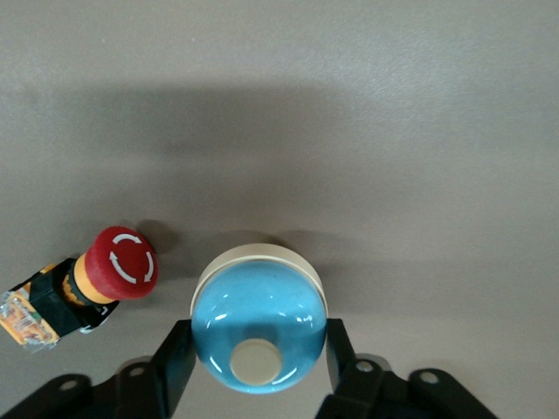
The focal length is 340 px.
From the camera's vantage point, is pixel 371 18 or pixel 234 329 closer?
pixel 234 329

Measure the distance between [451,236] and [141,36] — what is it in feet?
0.595

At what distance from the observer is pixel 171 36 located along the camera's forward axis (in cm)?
15.3

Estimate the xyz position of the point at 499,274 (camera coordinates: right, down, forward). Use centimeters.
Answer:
(11.8, 3.5, 18.2)

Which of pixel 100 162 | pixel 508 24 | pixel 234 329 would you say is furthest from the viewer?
pixel 100 162

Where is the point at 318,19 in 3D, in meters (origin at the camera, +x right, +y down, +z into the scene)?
(0.016, -0.085, 0.149)

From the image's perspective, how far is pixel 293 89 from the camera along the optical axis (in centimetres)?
15.8

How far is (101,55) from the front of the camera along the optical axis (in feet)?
0.515

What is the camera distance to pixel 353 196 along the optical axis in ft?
0.566

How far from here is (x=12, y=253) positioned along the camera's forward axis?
19.1 cm

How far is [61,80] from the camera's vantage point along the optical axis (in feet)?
0.529

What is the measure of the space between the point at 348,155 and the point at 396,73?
0.043m

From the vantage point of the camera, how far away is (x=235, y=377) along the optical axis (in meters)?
0.129

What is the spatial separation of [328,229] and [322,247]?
0.011 metres

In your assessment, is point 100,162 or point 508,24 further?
point 100,162

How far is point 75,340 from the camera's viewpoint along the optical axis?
208 millimetres

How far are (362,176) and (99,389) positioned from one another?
139mm

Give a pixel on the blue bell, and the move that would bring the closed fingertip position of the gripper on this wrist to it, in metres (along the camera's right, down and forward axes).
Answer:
(259, 328), offset (0.003, -0.016, -0.039)
